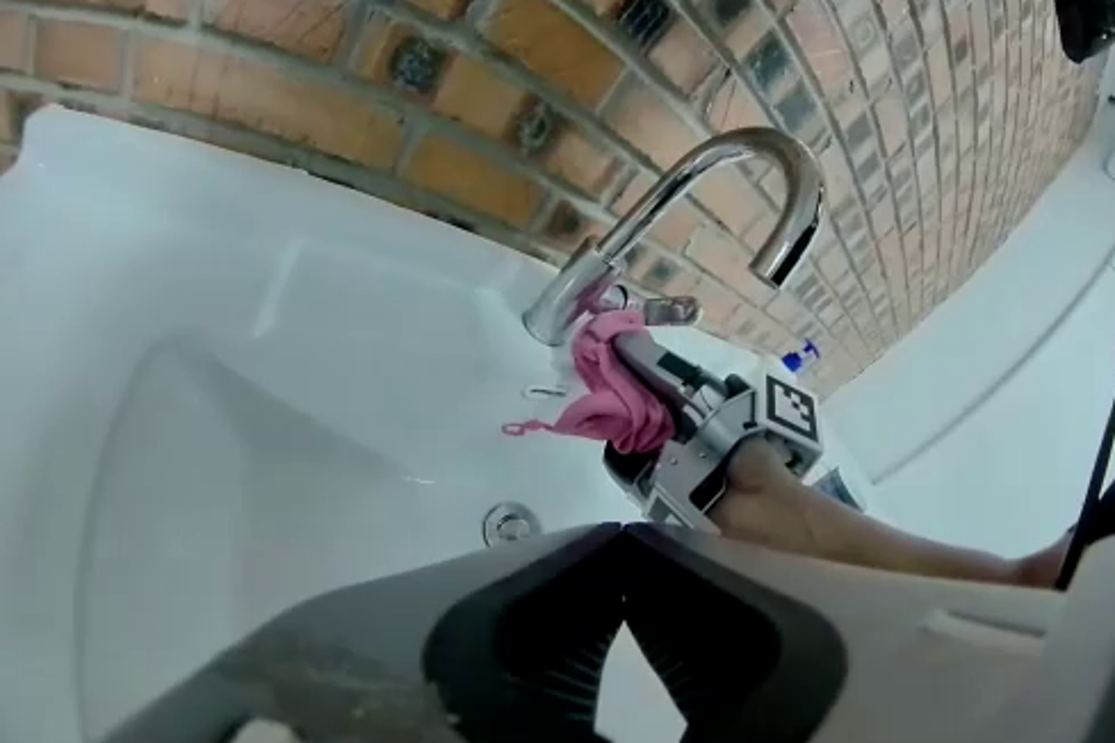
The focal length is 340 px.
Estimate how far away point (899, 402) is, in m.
0.891
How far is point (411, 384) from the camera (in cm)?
24.0
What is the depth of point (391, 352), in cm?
23.6
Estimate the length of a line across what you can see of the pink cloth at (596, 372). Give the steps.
Actual span ≈ 11.0 cm
Opposite edges: (587, 437), (606, 313)
Apparent span = sqrt((606 - 587)^2 + (437 - 313)^2) = 125 px
